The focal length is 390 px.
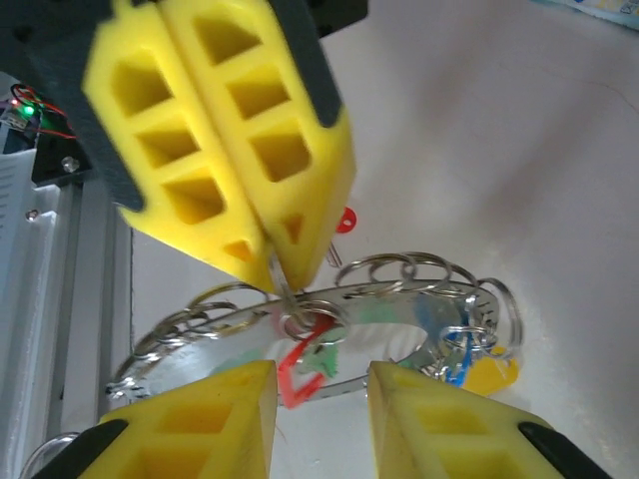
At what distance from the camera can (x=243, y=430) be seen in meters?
0.062

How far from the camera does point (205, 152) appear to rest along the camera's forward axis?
7.8 centimetres

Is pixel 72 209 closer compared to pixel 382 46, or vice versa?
pixel 72 209

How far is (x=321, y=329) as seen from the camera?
0.349 ft

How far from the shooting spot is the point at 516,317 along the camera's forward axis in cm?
23.5

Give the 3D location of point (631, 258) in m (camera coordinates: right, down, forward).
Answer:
(0.201, 0.012, 0.249)

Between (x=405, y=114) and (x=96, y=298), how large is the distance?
281 millimetres

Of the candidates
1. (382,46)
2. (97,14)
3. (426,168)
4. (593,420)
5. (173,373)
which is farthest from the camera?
(382,46)

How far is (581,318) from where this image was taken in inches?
9.15

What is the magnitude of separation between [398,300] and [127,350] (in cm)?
20.9

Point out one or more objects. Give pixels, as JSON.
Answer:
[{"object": "large silvery beaded keyring", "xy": [392, 287]}]

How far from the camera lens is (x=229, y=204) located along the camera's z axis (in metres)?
0.081

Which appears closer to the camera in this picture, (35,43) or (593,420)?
(35,43)

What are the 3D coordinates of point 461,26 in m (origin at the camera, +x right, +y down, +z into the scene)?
(0.146, -0.216, 0.393)

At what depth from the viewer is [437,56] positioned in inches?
14.68

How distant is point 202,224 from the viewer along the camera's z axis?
0.270 feet

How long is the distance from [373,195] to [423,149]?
0.061 metres

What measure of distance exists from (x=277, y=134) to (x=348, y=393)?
183 mm
